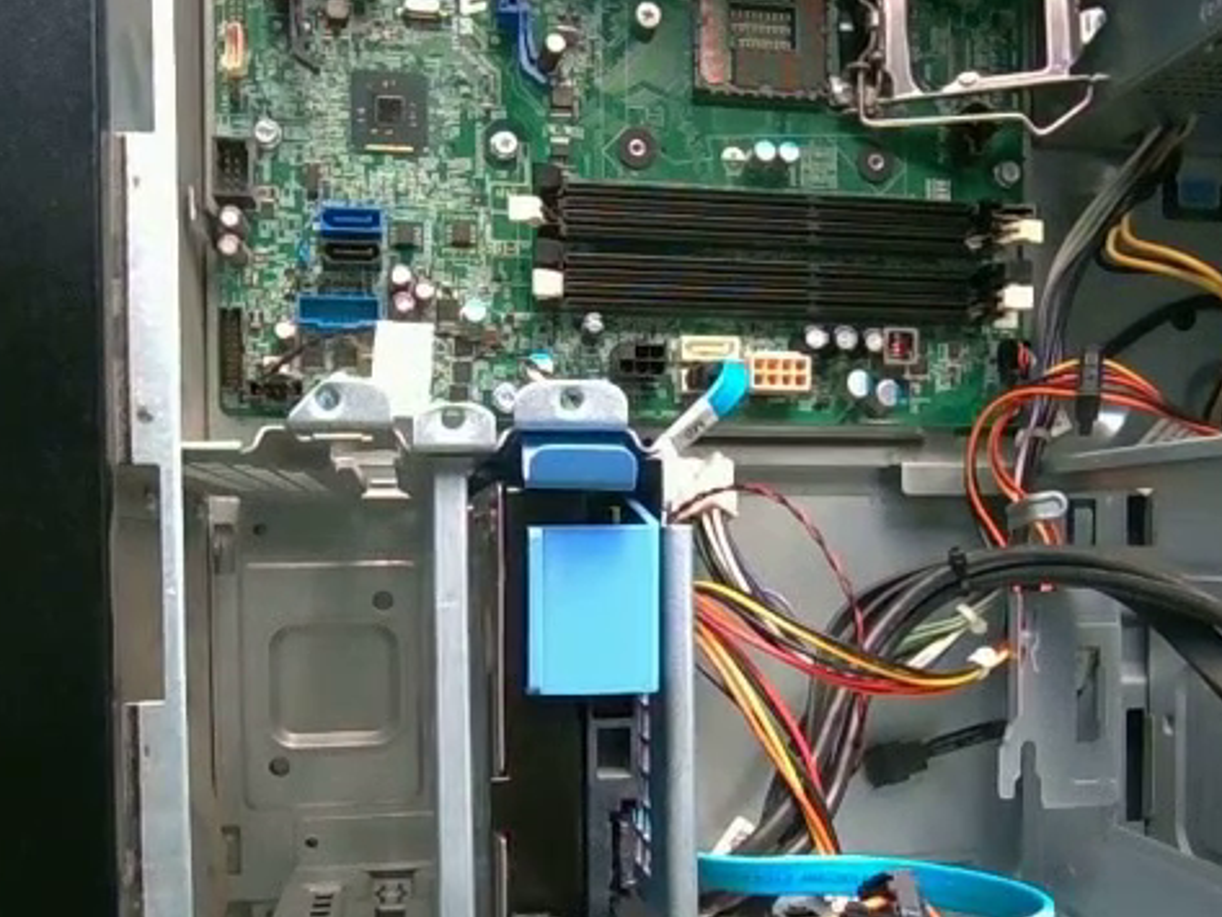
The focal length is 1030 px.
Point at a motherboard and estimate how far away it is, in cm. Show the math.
Position in the image: (517, 156)
Edge pixels: (213, 179), (1021, 179)
Span in pixels = 1021 − 213 = 808 px
Real span ≈ 23.9 cm
Depth = focal length × real span ÷ span in pixels = 1030 × 23.9 ÷ 808 = 30.5 cm
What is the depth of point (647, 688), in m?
0.159
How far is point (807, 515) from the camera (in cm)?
32.2
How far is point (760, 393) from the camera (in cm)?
30.5
